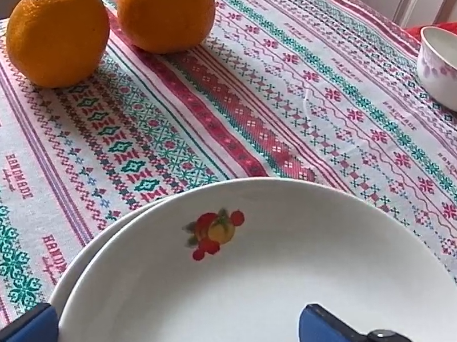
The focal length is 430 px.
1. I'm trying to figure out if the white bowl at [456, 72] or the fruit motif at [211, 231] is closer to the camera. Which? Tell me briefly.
The fruit motif.
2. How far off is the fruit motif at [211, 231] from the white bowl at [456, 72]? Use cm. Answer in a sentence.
I'd say 31 centimeters.
